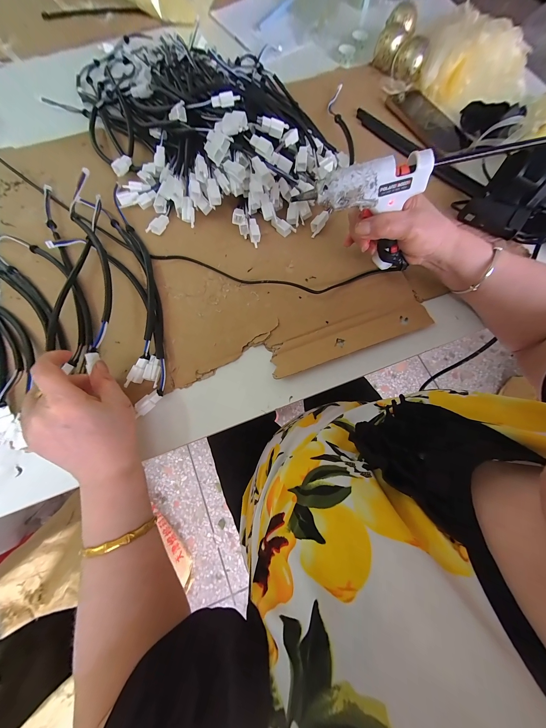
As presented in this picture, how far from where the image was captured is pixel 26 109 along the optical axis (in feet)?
1.43

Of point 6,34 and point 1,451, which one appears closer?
point 1,451

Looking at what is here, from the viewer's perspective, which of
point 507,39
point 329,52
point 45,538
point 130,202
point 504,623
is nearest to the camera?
point 504,623

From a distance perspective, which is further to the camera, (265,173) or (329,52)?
(329,52)

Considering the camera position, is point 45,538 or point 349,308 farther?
point 45,538

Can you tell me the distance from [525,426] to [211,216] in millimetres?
437

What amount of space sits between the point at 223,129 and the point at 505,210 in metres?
0.40

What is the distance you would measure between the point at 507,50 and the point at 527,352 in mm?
569

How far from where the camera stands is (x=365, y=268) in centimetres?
32.5

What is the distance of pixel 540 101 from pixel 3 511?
96.1 cm

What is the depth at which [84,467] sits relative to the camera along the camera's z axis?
0.20 metres

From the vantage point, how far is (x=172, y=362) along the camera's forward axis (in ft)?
0.96

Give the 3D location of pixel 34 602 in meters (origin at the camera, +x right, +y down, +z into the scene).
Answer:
(-0.582, 0.584, 0.561)

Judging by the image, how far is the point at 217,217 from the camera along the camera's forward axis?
0.35 metres

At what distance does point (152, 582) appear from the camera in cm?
19.7

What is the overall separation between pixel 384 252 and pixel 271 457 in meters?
0.30

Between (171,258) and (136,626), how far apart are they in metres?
0.39

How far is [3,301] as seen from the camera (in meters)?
0.32

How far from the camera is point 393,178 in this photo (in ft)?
0.68

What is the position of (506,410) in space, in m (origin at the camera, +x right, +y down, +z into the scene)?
(0.202, 0.040, 0.198)

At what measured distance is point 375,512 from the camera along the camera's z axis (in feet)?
0.46

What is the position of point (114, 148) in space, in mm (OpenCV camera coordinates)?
(-275, -373, 397)

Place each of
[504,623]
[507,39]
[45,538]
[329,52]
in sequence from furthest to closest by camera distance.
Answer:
[45,538] → [329,52] → [507,39] → [504,623]
